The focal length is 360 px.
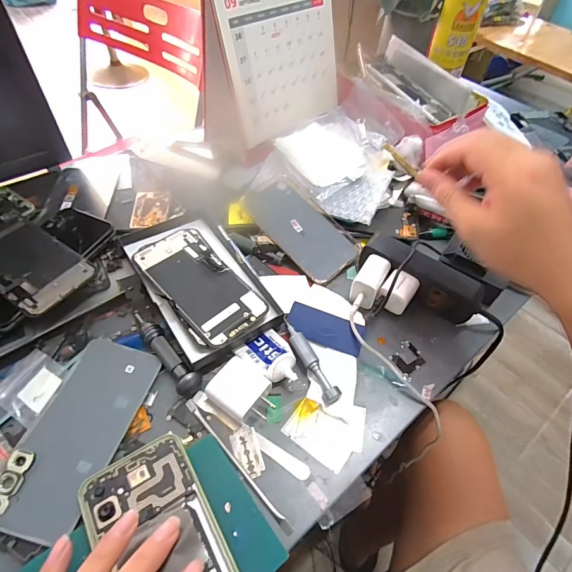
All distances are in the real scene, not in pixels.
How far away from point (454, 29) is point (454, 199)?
17.22 inches

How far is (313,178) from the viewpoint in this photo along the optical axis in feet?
1.560

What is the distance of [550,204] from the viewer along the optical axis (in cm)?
24.6

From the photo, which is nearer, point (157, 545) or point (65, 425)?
point (157, 545)

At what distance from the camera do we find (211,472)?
0.284 m

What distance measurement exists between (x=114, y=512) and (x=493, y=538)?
449mm

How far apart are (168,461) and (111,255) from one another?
0.232 metres

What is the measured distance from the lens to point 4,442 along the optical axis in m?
0.300

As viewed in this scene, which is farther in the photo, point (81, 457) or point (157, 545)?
point (81, 457)

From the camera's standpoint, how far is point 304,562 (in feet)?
2.722

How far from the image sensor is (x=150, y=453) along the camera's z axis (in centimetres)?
28.2

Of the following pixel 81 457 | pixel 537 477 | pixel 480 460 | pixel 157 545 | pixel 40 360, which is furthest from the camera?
pixel 537 477

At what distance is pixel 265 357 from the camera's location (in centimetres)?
35.1

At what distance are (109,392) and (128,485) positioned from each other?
8.6cm

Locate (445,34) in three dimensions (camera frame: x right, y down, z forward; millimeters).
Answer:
(250, -393, 560)

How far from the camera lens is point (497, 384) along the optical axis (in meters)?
1.137

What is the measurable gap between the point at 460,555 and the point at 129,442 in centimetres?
41.6

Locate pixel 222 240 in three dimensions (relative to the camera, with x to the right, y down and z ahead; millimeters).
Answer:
(-74, -53, 429)

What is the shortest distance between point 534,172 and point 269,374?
26.2 centimetres

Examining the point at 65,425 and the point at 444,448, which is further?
the point at 444,448

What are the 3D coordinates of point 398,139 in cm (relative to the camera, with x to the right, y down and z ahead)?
(15.8, -20.4, 50.1)

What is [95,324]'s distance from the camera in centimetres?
37.2

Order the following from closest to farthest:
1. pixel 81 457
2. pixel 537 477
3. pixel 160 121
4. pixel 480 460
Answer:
1. pixel 81 457
2. pixel 480 460
3. pixel 537 477
4. pixel 160 121
